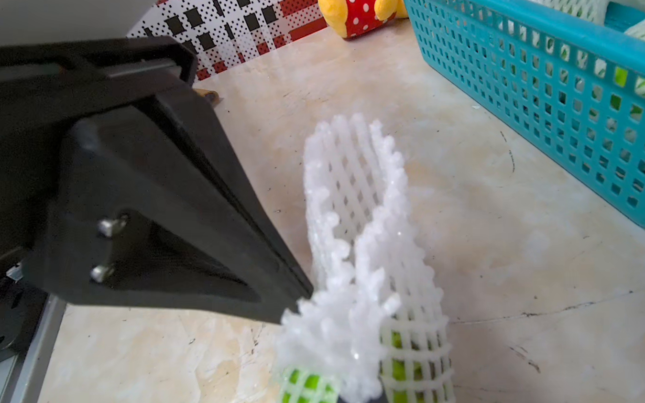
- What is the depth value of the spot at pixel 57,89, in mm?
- about 83 millimeters
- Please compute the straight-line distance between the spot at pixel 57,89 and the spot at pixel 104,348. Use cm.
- about 21.7 centimeters
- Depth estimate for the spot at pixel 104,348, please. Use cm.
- about 23.9 centimeters
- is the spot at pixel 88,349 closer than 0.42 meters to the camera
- yep
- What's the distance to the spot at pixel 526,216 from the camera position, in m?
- about 0.201 meters
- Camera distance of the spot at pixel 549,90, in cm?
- about 19.0 centimeters
